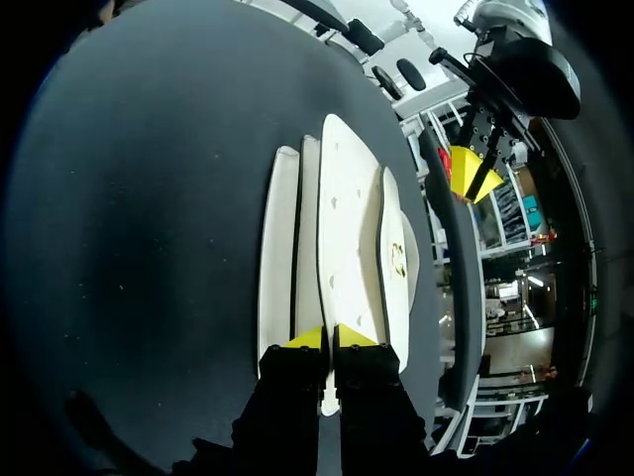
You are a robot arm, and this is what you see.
Q1. Give me the range from the camera to pixel (x=508, y=266).
A1. ~79.8 inches

Q2. which one closer to camera, pixel (x=355, y=273) or pixel (x=431, y=100)?
A2. Pixel (x=355, y=273)

Q3. Roughly how far is pixel (x=431, y=100) from pixel (x=241, y=202) in the actual scene?
A3. ~147.7 inches

Q4. Compute the depth of pixel (x=290, y=215) in camera coordinates.
A4. ~6.4 inches

Q5. Need to know the nearer one: pixel (x=180, y=223) or pixel (x=241, y=202).
A5. Pixel (x=180, y=223)

Q6. From where this photo was taken, how far away is pixel (x=490, y=355)?
A6. ~118.4 inches

